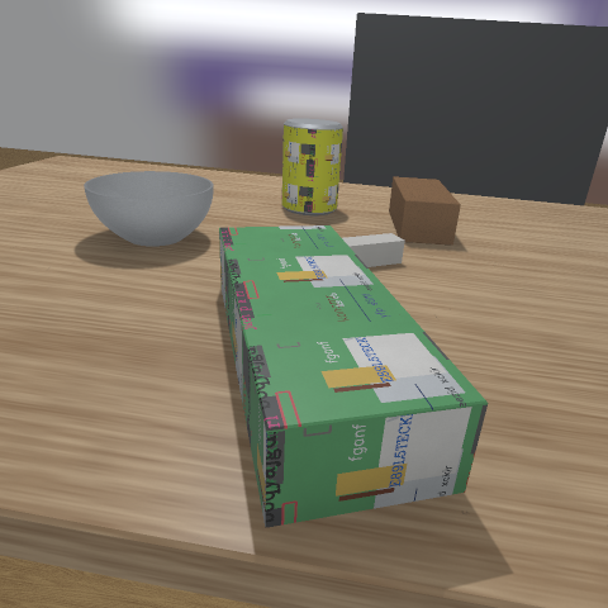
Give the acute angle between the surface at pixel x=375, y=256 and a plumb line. 0°
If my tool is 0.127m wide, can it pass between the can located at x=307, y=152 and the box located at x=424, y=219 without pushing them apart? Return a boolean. False
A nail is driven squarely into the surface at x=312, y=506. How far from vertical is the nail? 90°
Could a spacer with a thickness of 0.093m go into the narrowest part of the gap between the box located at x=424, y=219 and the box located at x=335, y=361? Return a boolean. True
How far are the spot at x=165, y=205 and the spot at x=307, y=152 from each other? 0.209m
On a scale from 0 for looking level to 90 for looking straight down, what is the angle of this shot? 26°
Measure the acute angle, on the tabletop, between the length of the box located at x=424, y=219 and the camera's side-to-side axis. 87°
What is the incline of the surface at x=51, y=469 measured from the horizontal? 0°
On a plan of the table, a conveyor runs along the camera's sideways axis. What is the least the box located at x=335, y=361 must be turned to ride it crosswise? 14°
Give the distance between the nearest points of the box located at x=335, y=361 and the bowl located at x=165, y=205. 0.087m
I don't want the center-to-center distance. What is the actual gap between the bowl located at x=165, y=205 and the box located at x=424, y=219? 0.204m
